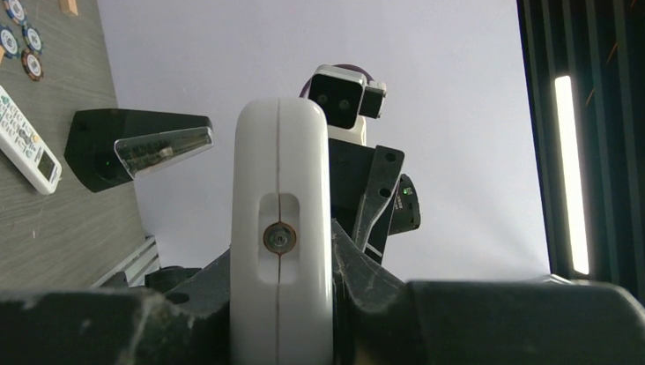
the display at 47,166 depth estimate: 0.428 m
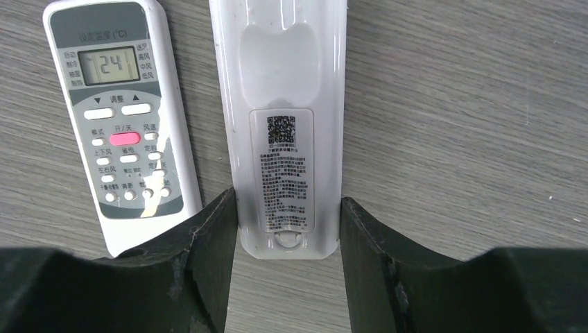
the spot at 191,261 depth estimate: 0.078 m
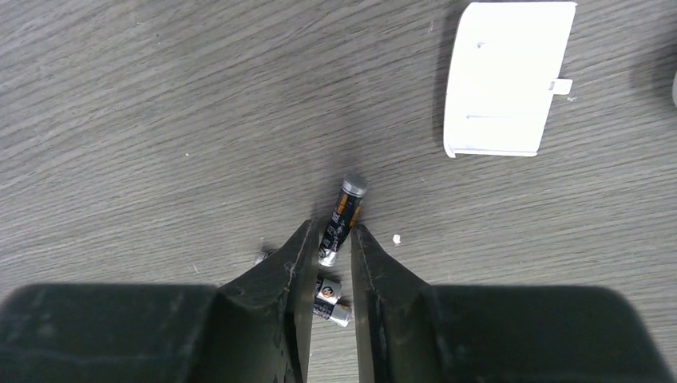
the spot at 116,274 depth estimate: 0.185 m
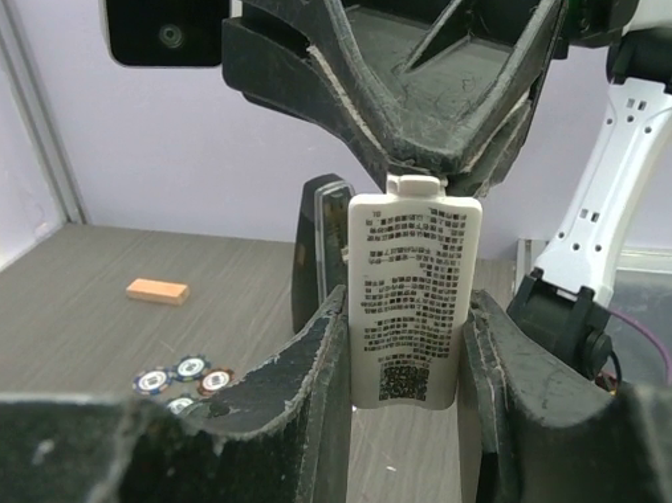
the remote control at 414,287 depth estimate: 0.110 m
